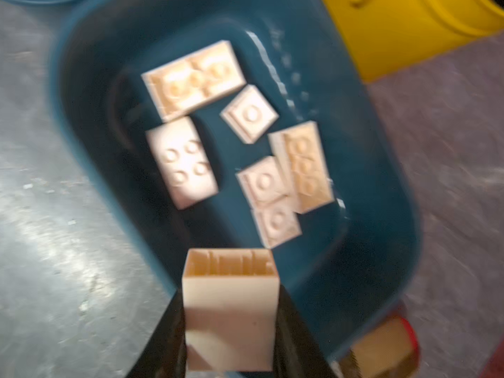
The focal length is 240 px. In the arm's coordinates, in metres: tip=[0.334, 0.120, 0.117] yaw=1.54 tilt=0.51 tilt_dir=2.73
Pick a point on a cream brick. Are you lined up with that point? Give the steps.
Cream brick: pixel (229, 290)
Going straight down, the gripper lands at: (222, 301)
Gap right in the image ≈ -0.001 m
Gap up in the image ≈ 0.013 m
Image right, in the arm's axes = (cos(yaw), sin(yaw)) = (cos(1.54), sin(1.54)) = (0.031, 1.000)
Image up, in the arm's axes = (-sin(yaw), cos(yaw)) = (-1.000, 0.031)
Move = gap right * image right + gap up * image up = -0.001 * (0.031, 1.000) + 0.013 * (-1.000, 0.031) = (-0.013, -0.001) m
Target = tip + move = (0.334, 0.120) + (-0.013, -0.001) = (0.321, 0.119) m
Length of the move = sqrt((-0.013)^2 + (-0.001)^2) = 0.013 m
Lined up (within 0.02 m)? 0.013 < 0.02, so yes
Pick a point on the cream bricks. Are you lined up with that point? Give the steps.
Cream bricks: pixel (182, 162)
Going straight down, the gripper lands at: (222, 301)
Gap right in the image ≈ -0.012 m
Gap up in the image ≈ 0.054 m
Image right, in the arm's axes = (cos(yaw), sin(yaw)) = (cos(1.54), sin(1.54)) = (0.031, 1.000)
Image up, in the arm's axes = (-sin(yaw), cos(yaw)) = (-1.000, 0.031)
Move = gap right * image right + gap up * image up = -0.012 * (0.031, 1.000) + 0.054 * (-1.000, 0.031) = (-0.054, -0.010) m
Target = tip + move = (0.334, 0.120) + (-0.054, -0.010) = (0.280, 0.110) m
Length of the move = sqrt((-0.054)^2 + (-0.010)^2) = 0.055 m
Lined up (within 0.02 m)? 0.055 >= 0.02, so no
